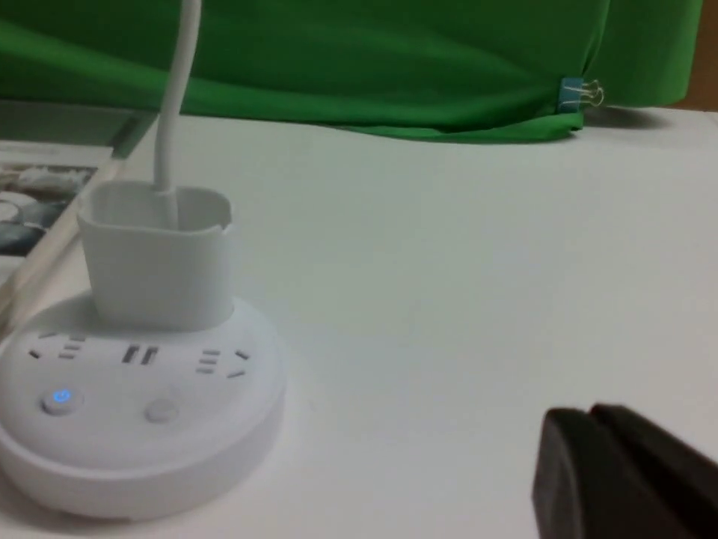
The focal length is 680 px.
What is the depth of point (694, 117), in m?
0.709
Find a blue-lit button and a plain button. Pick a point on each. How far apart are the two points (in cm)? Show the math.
Blue-lit button: at (60, 399), depth ≈ 28.5 cm
Plain button: at (161, 410), depth ≈ 28.5 cm
Gap across the image ≈ 4.2 cm
Depth gap = 28.5 - 28.5 = 0.0 cm
Straight-line distance = sqrt(gap across the image^2 + depth gap^2) = sqrt(4.2^2 + 0.0^2) = 4.2 cm
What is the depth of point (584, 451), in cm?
9.4
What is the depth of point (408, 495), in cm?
29.4
